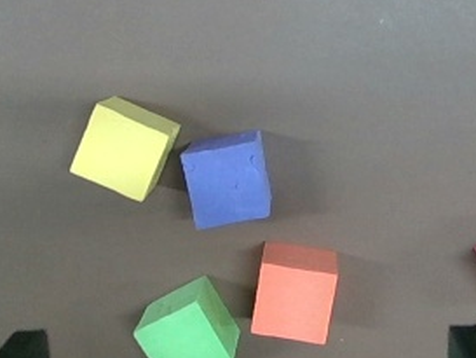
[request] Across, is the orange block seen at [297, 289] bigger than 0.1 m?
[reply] no
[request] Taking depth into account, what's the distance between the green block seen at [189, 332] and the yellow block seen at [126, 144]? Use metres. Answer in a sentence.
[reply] The yellow block seen at [126, 144] lies at a distance from the green block seen at [189, 332] of about 0.160 m.
